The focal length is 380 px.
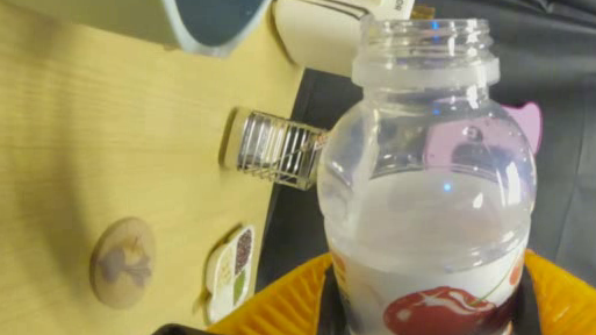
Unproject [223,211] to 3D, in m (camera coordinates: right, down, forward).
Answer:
(-0.097, 0.064, 0.479)

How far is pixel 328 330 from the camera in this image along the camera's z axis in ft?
0.338

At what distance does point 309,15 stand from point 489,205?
0.384 m

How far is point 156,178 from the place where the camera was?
0.307 metres

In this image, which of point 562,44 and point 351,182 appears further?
point 562,44

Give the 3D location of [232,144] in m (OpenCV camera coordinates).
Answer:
(-0.075, -0.027, 0.432)

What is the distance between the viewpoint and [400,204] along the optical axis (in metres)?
0.090

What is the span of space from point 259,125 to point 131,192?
20.7 centimetres

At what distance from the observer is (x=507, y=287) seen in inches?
3.76

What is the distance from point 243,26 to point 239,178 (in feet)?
1.343

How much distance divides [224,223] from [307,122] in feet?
1.426

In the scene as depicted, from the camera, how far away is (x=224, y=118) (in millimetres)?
419

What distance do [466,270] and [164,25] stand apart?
0.098 m

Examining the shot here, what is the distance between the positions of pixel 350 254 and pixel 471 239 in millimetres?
33

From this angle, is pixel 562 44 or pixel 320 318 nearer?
pixel 320 318

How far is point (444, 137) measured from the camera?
8.6 centimetres

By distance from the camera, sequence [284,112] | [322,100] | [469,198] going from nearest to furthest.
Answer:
[469,198] → [284,112] → [322,100]

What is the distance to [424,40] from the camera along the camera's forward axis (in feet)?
0.268

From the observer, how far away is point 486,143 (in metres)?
0.085

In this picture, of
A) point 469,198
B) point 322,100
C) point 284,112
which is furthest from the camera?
point 322,100

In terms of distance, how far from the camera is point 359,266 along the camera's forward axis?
0.332 ft

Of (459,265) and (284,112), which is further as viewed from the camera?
(284,112)

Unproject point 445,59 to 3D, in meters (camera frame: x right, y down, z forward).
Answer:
(0.034, -0.029, 0.081)
